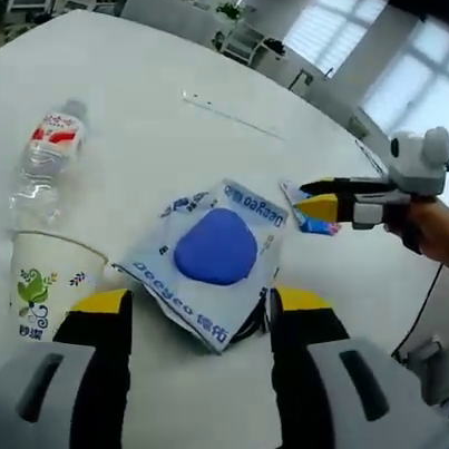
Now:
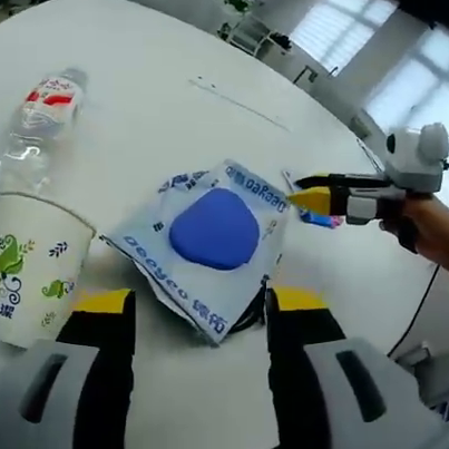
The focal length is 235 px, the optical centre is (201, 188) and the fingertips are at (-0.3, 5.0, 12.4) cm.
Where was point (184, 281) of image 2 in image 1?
[189, 297]
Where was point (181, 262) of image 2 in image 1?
[185, 281]
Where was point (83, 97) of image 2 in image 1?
[85, 131]
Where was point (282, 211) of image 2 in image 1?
[279, 225]
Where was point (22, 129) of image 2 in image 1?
[32, 168]
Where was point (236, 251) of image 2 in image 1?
[236, 266]
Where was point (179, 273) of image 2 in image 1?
[184, 291]
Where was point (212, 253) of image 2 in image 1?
[213, 270]
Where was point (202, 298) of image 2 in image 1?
[205, 312]
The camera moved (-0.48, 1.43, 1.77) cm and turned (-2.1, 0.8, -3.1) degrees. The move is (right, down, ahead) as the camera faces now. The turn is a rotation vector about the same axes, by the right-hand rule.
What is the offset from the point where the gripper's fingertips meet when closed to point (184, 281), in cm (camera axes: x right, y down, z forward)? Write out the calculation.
Same point in image 1: (189, 297)
Lens distortion: small
Corrected for the turn = (189, 297) rotated by (2.1, -0.8, 3.1) degrees = (180, 286)
Shift in y = 286 - 281 = 5 px, too small to triangulate
Estimated depth: about 15.7 cm
Right of the camera: about -1.2 cm
Down from the camera: about 6.5 cm
Offset = (right, down, depth) - fingertips = (-1.2, 6.5, 15.7) - (-0.3, 5.0, 12.4) = (-0.9, 1.5, 3.3) cm
Would closing now pinch that exact spot? no
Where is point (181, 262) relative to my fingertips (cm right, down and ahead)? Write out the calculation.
Same point in image 1: (185, 281)
Lens distortion: small
Corrected for the turn = (185, 281) rotated by (2.1, -0.8, 3.1) degrees = (177, 270)
Shift in y = 270 - 262 = 8 px, too small to triangulate
Estimated depth: about 17.2 cm
Right of the camera: about -1.5 cm
Down from the camera: about 5.6 cm
Offset = (right, down, depth) - fingertips = (-1.5, 5.6, 17.2) - (-0.3, 5.0, 12.4) = (-1.2, 0.6, 4.8) cm
Would closing now pinch that exact spot? no
